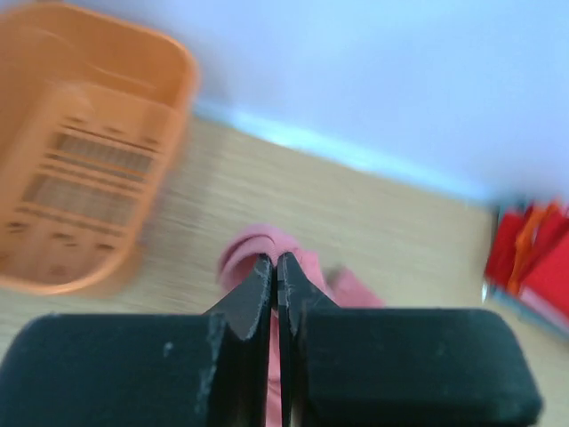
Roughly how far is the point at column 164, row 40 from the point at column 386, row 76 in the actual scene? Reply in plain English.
Roughly 13.1 inches in a straight line.

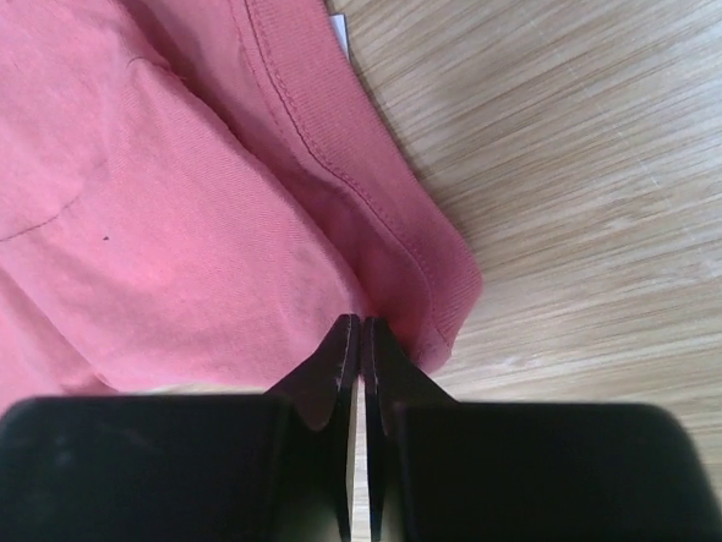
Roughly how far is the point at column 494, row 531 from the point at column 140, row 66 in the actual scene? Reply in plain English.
Roughly 6.3 inches in a straight line.

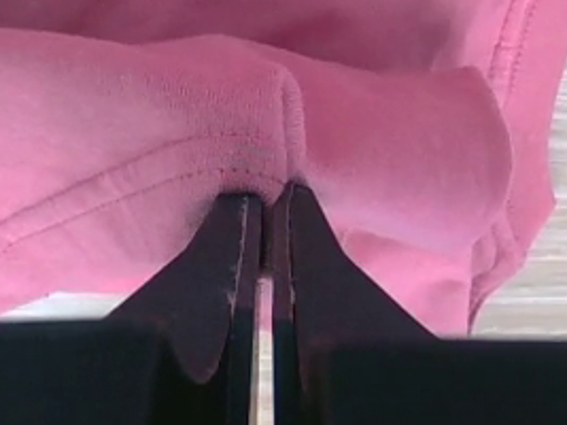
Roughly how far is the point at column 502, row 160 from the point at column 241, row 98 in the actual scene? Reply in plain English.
Roughly 2.8 inches in a straight line.

